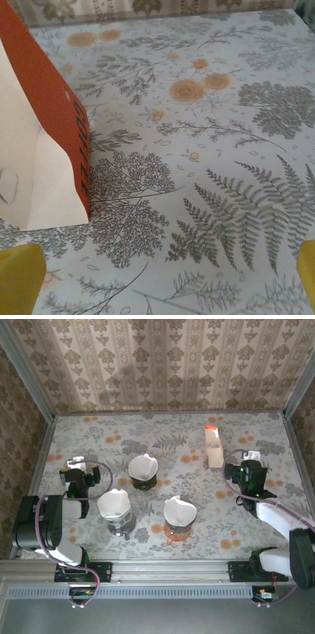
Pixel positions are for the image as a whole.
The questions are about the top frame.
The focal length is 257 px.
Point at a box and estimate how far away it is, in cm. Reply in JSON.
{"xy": [15, 131], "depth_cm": 22.7}
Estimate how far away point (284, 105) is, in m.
0.292
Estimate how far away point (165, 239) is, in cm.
20.5
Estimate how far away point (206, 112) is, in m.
0.284
